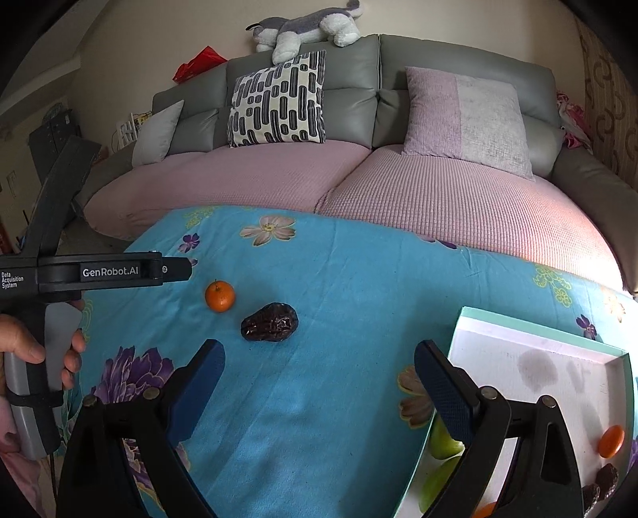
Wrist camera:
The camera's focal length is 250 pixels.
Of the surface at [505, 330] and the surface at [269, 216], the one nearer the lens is the surface at [505, 330].
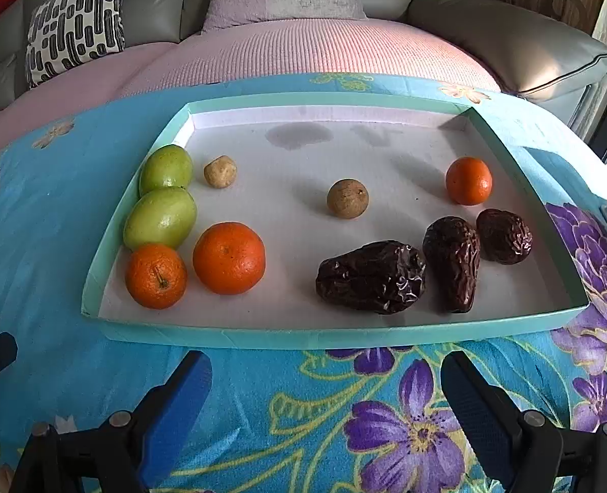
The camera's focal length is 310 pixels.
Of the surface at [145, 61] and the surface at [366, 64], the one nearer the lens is the surface at [366, 64].
